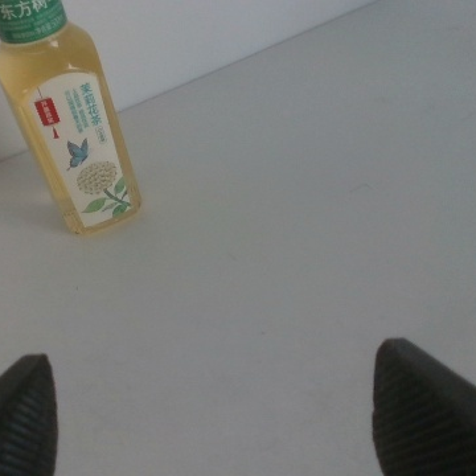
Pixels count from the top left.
how much do we translate the arm in the plane perpendicular to the gripper's axis to target the tea bottle at x=73, y=126
8.3 centimeters to the left and 0.2 centimeters up, then it's aligned.

How much more forward travel do the fingers need to be level with the tea bottle at x=73, y=126?
About 28.1 centimeters, forward only.

